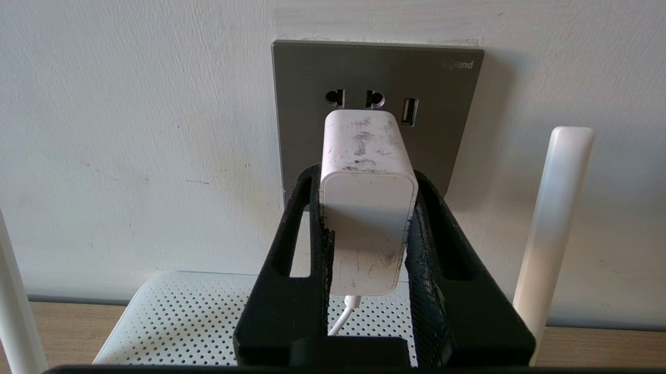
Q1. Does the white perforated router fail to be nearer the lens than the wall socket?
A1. no

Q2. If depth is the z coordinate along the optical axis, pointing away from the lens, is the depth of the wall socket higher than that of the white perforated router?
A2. yes

